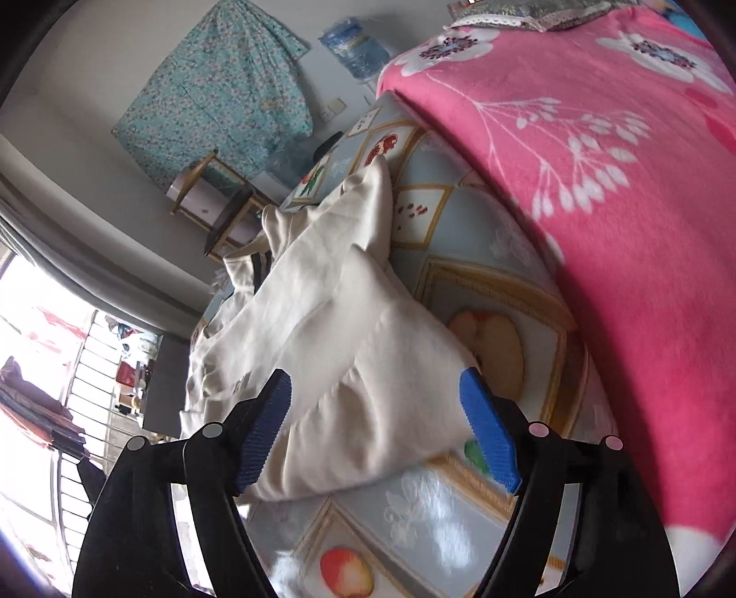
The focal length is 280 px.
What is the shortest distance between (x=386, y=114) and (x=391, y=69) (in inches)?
8.13

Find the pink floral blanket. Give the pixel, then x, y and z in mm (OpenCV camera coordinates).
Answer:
(598, 184), at (142, -74, 127)

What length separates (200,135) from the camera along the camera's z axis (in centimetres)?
131.2

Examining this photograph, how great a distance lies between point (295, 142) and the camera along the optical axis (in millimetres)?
1492

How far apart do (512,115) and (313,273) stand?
251 mm

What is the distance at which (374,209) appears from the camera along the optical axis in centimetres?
24.4

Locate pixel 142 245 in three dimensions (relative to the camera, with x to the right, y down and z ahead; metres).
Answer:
(-1.347, -0.319, 1.199)

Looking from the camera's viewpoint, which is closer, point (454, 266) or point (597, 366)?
point (597, 366)

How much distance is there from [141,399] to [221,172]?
147.4 centimetres

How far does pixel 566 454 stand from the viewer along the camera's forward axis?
0.191ft

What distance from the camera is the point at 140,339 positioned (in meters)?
1.153

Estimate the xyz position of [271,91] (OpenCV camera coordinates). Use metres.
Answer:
(-0.624, -1.255, 1.267)

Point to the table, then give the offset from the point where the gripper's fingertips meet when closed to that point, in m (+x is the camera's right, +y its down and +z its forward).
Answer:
(460, 285), offset (0.053, -0.046, 0.048)

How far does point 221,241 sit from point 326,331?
124.5cm

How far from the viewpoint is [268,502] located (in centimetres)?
20.1

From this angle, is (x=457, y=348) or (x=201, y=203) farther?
(x=201, y=203)

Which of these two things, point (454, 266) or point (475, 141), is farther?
point (475, 141)

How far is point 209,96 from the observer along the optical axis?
115.1 cm

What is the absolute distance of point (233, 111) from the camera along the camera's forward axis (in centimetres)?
128.2
